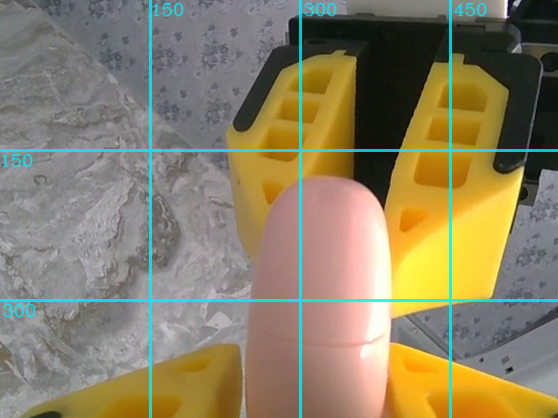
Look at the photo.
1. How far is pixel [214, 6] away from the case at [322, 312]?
~65.6 cm
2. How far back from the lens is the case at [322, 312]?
~6.4 cm
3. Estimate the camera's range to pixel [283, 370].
~6.6 cm
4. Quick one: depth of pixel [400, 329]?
~77.0 cm
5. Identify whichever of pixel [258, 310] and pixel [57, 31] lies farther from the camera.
pixel [57, 31]
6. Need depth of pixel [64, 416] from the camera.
~6.5 cm
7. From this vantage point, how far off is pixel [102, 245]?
~46.1 cm
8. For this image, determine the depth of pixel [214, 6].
~63.9 cm
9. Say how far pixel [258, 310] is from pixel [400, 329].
~75.6 cm
